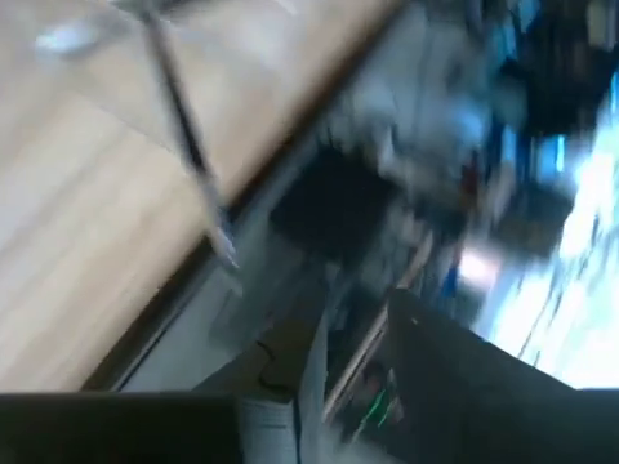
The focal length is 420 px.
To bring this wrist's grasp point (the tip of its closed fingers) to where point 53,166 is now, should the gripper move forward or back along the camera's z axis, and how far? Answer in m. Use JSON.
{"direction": "forward", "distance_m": 0.091}

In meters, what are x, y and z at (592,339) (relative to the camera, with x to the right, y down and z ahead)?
(1.818, 0.692, 2.607)

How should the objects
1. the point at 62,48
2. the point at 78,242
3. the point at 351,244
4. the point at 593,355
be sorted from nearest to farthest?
the point at 62,48, the point at 78,242, the point at 351,244, the point at 593,355

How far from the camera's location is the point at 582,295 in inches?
104.74

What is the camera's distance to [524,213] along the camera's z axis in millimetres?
2774

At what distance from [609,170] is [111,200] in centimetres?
317.8

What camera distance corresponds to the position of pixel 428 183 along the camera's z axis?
9.776 ft

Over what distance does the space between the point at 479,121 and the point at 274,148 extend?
2930 millimetres

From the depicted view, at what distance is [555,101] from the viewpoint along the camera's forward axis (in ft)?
9.124

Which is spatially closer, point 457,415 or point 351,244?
point 457,415

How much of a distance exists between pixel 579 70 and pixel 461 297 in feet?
5.675

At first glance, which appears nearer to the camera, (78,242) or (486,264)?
(78,242)

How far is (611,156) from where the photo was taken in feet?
8.667

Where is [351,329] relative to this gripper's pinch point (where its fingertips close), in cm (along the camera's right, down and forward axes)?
(24.5, 58.0, 245.9)

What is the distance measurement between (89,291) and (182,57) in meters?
0.154

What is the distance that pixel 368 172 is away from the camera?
2307 mm

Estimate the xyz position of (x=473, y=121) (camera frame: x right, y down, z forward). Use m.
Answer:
(1.169, -0.783, 2.938)

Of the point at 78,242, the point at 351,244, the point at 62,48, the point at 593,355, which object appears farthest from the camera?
the point at 593,355

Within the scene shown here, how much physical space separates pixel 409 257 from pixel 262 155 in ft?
8.379

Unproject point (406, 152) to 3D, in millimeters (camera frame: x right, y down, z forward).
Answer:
(717, -582, 3062)

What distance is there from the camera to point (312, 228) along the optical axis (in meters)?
2.326

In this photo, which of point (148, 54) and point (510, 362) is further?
point (148, 54)

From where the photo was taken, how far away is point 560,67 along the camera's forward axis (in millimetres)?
2799

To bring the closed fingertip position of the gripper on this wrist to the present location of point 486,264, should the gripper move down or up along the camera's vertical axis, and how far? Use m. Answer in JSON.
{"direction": "down", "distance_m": 0.206}

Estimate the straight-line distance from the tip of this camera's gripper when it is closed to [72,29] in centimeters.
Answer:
16.5

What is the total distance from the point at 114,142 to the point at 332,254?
2076 millimetres

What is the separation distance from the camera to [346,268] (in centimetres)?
246.8
